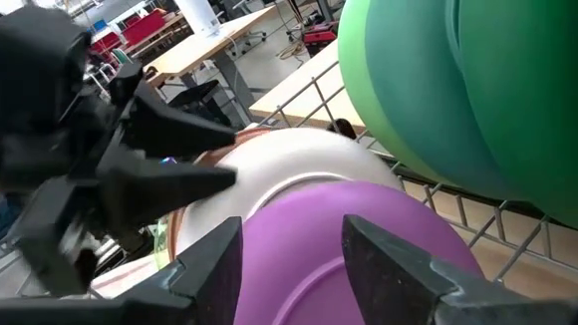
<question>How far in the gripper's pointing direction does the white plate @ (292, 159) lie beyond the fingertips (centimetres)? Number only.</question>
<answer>10.6</answer>
